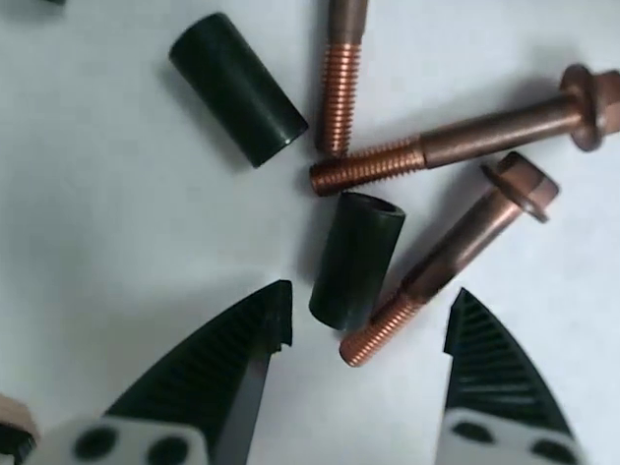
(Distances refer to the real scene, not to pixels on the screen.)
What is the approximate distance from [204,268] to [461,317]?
7.5cm

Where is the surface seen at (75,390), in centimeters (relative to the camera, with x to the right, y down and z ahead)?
(-7.9, 5.3, 15.1)

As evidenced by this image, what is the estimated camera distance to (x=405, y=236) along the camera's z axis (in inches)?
5.01

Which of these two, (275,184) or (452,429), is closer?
(452,429)

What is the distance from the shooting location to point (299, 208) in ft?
0.419

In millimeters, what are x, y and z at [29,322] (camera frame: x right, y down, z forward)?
(-90, 29, 145)

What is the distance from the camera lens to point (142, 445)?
7.1 centimetres

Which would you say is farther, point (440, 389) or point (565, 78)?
point (440, 389)

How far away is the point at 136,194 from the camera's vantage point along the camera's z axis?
130 mm

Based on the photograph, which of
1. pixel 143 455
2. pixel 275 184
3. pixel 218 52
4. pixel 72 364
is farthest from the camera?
pixel 72 364

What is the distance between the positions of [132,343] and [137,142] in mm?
64

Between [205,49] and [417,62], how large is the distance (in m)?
0.053

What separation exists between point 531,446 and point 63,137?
0.443 ft

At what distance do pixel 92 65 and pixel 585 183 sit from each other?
0.451 feet

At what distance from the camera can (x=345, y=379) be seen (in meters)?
0.142

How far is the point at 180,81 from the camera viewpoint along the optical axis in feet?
0.396

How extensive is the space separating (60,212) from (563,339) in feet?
0.510

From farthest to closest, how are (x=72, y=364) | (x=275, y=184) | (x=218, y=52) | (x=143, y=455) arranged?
1. (x=72, y=364)
2. (x=275, y=184)
3. (x=218, y=52)
4. (x=143, y=455)

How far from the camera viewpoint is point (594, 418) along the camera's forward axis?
140 mm

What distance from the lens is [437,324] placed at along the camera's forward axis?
0.442 ft

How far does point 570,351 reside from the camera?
0.134 meters

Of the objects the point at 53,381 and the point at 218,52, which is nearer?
the point at 218,52

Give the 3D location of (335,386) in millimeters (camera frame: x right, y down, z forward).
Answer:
(8, 50, 143)
